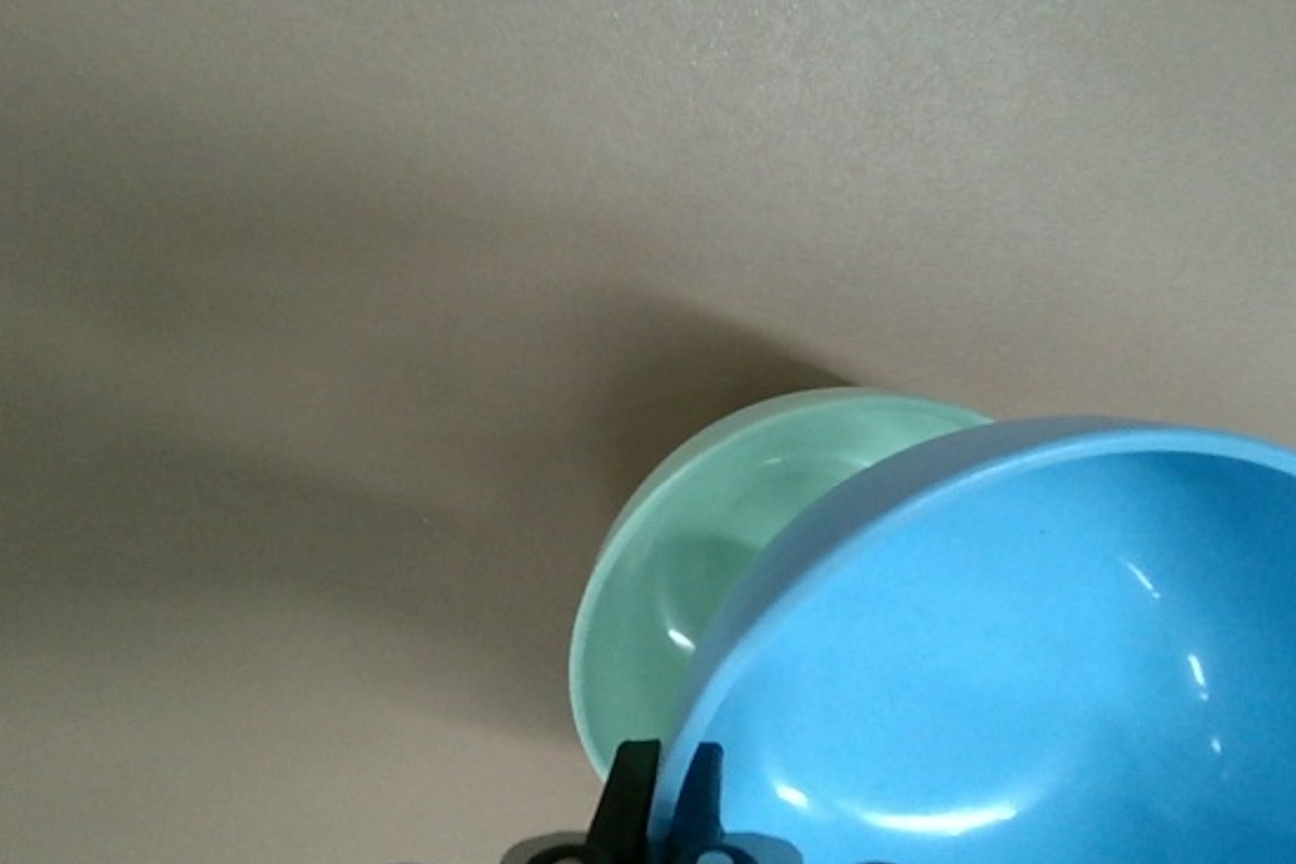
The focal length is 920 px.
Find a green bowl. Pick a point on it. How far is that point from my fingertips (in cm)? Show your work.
Where the fingertips would meet: at (667, 795), depth ≈ 16.4 cm
Green bowl: at (697, 558), depth ≈ 23.7 cm
Forward = object depth - fingertip depth = 23.7 - 16.4 = 7.3 cm
Right of the fingertips ≈ 0.3 cm
Down from the fingertips ≈ -3.4 cm
Distance = sqrt(forward^2 + right^2 + down^2) = sqrt(7.3^2 + 0.3^2 + (-3.4)^2) = 8.1 cm
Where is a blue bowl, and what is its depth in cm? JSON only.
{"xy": [1096, 699], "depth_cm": 16.6}
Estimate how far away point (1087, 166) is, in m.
0.249
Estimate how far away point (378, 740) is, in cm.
27.3
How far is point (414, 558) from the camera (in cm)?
25.4
